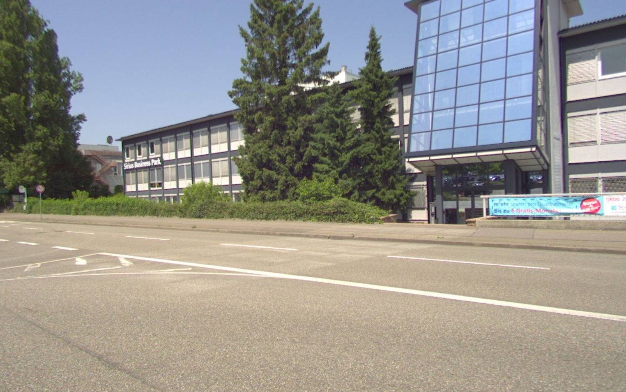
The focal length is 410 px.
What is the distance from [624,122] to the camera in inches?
936

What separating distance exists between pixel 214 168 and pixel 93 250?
106 feet

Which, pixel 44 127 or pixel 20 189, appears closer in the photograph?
pixel 20 189

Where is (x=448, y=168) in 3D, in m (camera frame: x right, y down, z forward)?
(7.35, -1.49, 23.13)

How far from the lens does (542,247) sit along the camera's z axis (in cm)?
1179

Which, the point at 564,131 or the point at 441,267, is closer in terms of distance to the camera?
the point at 441,267

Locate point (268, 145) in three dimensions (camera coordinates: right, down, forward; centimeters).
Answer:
(-312, -343, 2862)

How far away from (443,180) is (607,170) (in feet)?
30.0

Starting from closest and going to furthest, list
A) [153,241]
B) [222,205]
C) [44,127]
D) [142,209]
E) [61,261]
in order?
[61,261] < [153,241] < [222,205] < [142,209] < [44,127]

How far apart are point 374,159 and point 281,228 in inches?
396

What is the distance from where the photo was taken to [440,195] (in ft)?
77.3

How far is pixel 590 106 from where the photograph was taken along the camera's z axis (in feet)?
80.6

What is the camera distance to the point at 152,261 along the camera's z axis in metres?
10.1

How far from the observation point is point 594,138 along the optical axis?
80.6 feet

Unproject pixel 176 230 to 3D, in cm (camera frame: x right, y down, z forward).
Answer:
(-721, 175, 2106)

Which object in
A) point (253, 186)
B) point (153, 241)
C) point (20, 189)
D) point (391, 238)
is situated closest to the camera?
point (391, 238)

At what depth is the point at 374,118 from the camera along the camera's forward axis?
1076 inches

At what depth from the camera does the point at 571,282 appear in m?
7.19

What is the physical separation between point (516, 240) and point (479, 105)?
10636 millimetres

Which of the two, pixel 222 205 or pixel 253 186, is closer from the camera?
pixel 222 205

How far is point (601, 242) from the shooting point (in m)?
12.3

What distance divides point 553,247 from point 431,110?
15992 mm

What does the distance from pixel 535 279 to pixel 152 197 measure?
51060 millimetres
